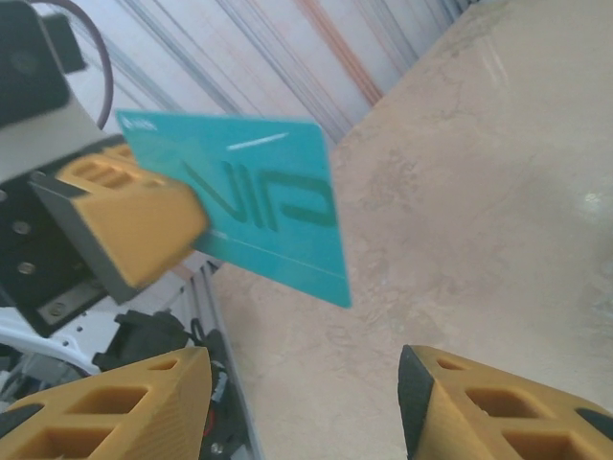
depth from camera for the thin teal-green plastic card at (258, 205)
10.3 centimeters
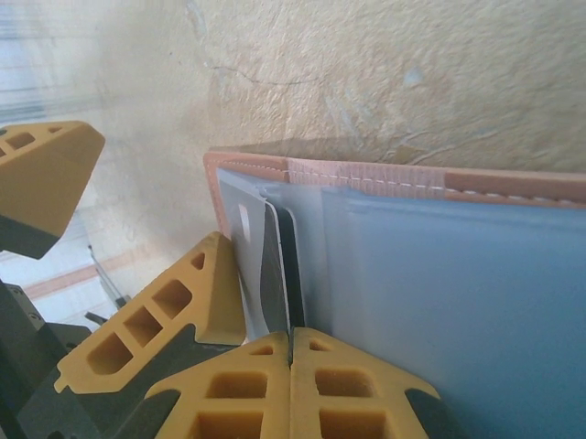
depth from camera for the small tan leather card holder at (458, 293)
6.4 centimeters
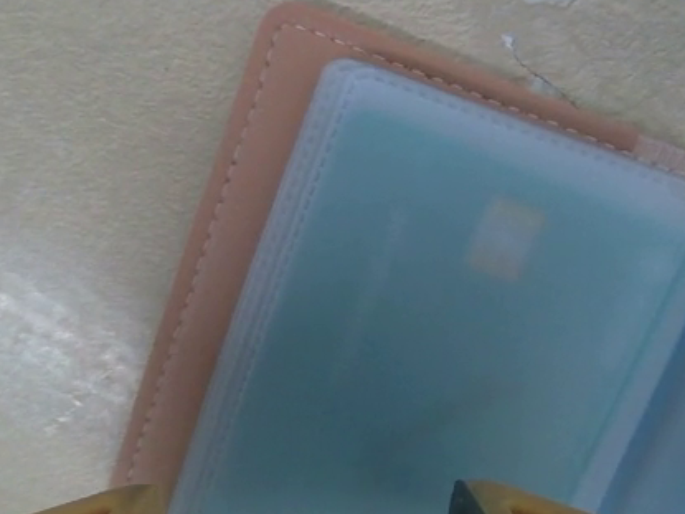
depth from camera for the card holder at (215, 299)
10.5 centimeters
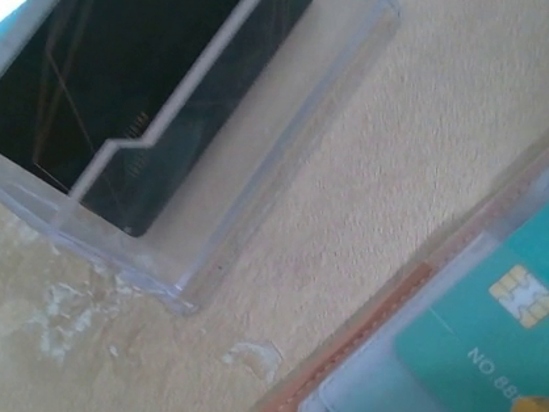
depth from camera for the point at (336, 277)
13.2 centimeters
